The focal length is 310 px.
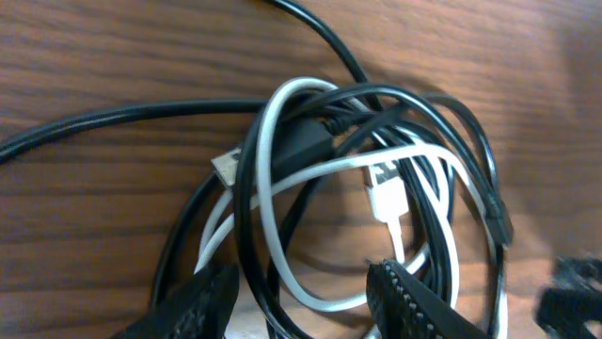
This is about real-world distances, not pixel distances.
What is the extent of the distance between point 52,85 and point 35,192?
0.095 ft

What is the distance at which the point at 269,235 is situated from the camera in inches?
3.56

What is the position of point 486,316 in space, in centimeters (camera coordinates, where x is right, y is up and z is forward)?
(9.2, -7.3, 15.1)

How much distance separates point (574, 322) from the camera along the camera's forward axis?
0.355 feet

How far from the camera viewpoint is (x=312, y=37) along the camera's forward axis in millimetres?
113

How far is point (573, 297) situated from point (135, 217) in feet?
0.50

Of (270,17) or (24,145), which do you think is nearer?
(24,145)

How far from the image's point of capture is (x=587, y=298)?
107mm

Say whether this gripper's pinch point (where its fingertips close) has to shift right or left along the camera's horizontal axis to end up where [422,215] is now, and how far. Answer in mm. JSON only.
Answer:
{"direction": "right", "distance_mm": 50}

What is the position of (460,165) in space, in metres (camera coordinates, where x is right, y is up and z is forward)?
(0.067, 0.002, 0.130)

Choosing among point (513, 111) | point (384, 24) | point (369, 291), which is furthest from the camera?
point (513, 111)

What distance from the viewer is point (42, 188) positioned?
80 mm

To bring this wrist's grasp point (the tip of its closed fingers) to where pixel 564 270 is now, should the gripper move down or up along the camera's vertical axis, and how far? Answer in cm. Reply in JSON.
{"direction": "down", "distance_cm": 2.2}

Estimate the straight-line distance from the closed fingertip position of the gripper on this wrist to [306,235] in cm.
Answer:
1.9

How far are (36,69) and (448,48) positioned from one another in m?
0.15

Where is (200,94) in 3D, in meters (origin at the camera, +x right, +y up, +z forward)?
(-0.032, 0.024, 0.097)

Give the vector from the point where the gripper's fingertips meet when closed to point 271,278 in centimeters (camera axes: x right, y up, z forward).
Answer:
(-1.0, -0.2, 0.6)

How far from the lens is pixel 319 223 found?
113 millimetres

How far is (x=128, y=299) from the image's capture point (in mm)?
88

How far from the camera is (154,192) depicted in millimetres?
91

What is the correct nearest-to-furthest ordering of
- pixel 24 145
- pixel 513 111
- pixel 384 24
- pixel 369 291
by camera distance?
pixel 24 145, pixel 369 291, pixel 384 24, pixel 513 111

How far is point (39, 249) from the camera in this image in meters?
0.08

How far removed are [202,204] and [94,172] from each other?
31mm

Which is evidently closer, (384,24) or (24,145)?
(24,145)

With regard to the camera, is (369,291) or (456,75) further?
(456,75)

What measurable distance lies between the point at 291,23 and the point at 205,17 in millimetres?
30
